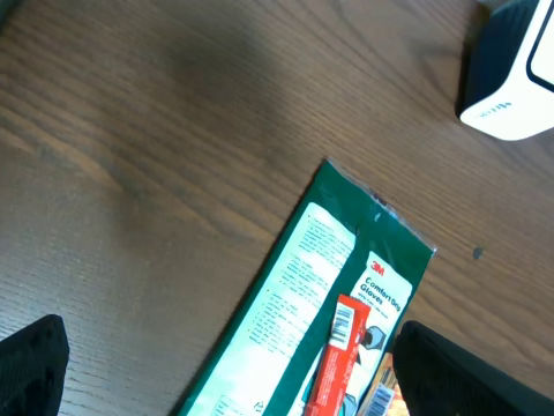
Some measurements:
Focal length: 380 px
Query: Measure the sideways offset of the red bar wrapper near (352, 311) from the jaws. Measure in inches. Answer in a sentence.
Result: To line the gripper up with the red bar wrapper near (352, 311), it needs to move 3.8 inches to the right.
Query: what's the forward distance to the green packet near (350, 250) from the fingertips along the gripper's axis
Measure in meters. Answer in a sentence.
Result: Along the gripper's pointing direction, the green packet near (350, 250) lies ahead of the fingertips by 0.194 meters.
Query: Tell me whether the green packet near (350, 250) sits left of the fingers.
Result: No.
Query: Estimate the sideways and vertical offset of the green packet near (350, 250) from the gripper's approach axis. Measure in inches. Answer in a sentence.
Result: To center the green packet near (350, 250) on the tool axis, the gripper moves 3.8 inches to the right and 3.8 inches down.
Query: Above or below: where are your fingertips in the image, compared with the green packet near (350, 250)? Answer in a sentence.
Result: In the image, the fingertips are below the green packet near (350, 250).
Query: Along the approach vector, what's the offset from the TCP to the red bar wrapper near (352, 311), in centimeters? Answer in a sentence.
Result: Looking down the gripper's axis, the fingertips are behind the red bar wrapper near (352, 311) by 16.4 centimeters.
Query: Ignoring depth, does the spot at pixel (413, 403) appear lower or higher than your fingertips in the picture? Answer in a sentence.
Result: The spot at pixel (413, 403) is lower in the picture.
